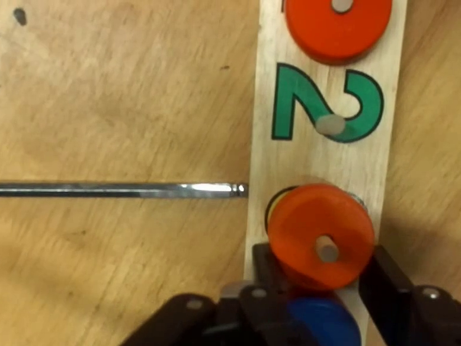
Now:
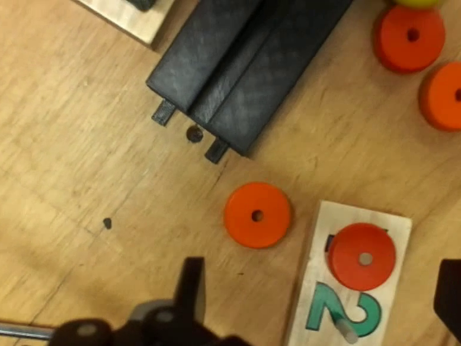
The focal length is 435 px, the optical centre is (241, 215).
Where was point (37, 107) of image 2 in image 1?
out of view
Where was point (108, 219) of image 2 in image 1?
[19, 10]
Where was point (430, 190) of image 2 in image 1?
out of view
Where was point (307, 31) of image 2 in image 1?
out of view
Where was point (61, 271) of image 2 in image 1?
out of view
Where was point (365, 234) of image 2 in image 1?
out of view
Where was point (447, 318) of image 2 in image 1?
on the gripper
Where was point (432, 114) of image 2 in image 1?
out of view
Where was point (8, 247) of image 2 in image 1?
out of view
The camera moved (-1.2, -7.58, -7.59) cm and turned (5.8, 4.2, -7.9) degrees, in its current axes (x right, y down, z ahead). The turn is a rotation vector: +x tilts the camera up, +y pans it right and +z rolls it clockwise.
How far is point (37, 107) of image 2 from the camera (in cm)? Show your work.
In image 1: out of view, so can't triangulate
Depth by eye ≈ 23.5 cm
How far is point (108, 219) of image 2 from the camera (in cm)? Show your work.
In image 1: (19, 10)
Lens distortion: small
Corrected for the turn = (19, 10) rotated by (-5.8, -4.2, 7.9) degrees = (16, 25)
Disparity in y = 25 - 219 = -194 px
Pixels from centre = 25 - 215 = -190 px
Depth = (focal length · move down - pixels from centre · move ahead) / disparity = (435 · (-7.58) - (-190) · (-7.59)) / (-194) = (-3297.3 - 1442.1) / (-194) = -4739.4 / (-194) = 24.4 cm
